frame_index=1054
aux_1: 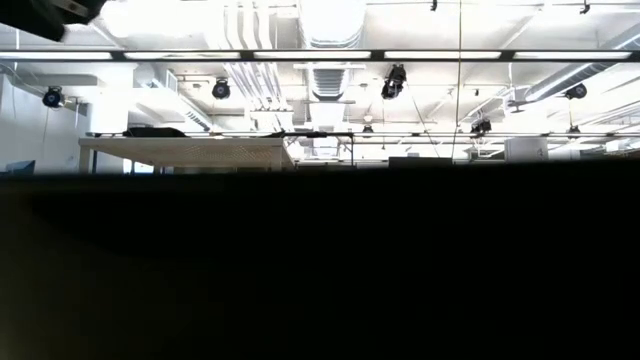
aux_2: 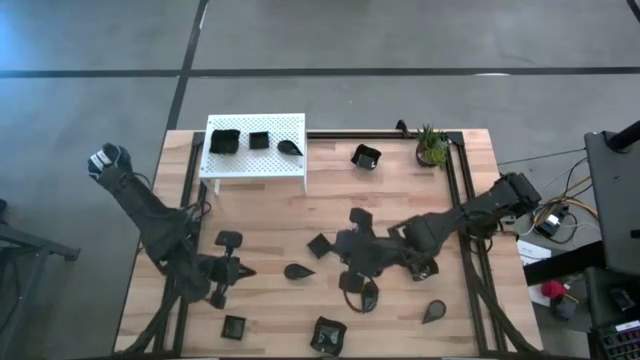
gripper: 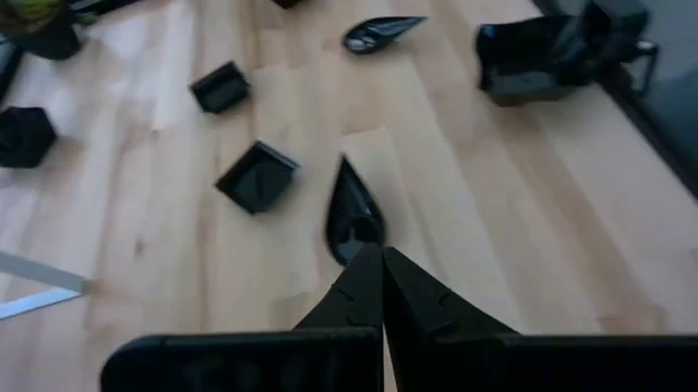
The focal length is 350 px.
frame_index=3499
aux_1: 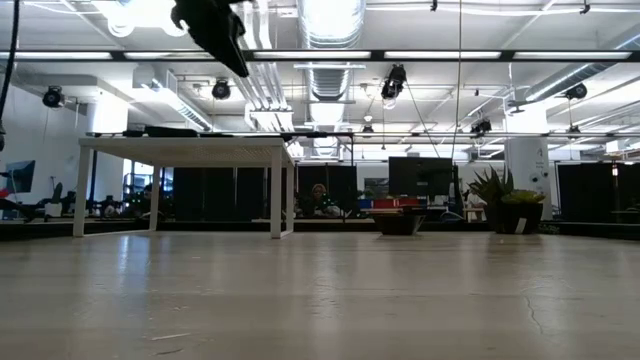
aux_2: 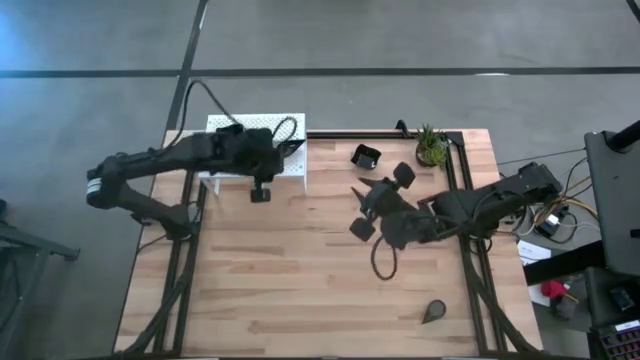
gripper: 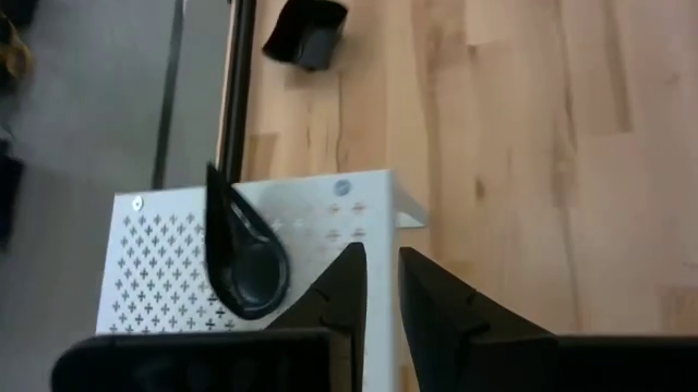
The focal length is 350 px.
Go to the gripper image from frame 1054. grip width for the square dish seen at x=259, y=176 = 6 centimeters
